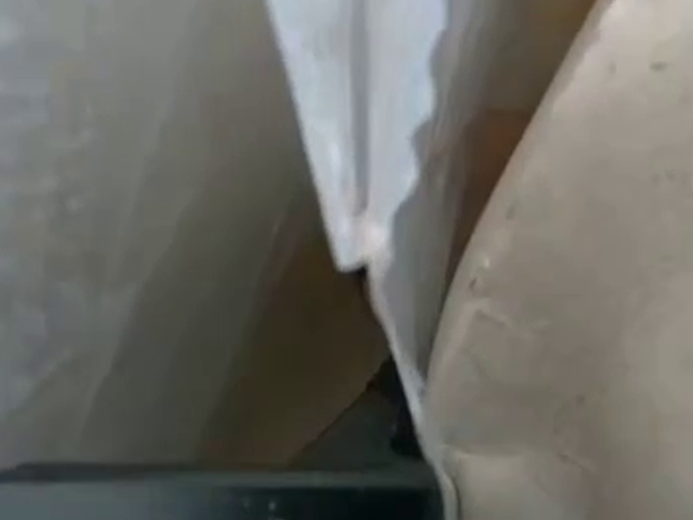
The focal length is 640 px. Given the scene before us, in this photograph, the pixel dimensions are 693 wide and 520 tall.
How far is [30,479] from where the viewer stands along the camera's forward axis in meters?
0.04

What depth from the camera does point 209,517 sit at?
0.117ft

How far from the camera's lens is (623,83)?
0.204ft

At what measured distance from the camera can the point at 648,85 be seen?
0.202ft

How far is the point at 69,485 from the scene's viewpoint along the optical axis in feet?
0.12

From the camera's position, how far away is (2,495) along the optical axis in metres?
0.04

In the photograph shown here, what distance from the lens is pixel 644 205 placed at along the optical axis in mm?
65
